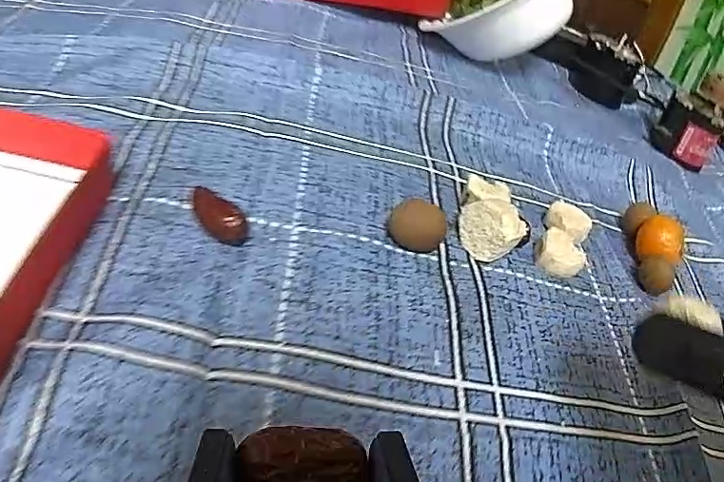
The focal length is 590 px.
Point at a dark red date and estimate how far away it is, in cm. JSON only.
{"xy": [303, 471], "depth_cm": 11.2}
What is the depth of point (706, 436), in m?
0.211
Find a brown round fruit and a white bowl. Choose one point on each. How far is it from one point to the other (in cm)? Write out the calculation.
Brown round fruit: at (418, 223), depth ≈ 24.7 cm
White bowl: at (511, 8), depth ≈ 36.9 cm
Difference in the image plane ≈ 21.1 cm
Depth difference = 36.9 - 24.7 = 12.2 cm
Distance = √(difference in the image plane² + depth difference²) = √(21.1² + 12.2²) = 24.4 cm
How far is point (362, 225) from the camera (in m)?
0.261
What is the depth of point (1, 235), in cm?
21.0
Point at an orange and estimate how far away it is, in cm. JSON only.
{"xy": [660, 238], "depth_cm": 27.4}
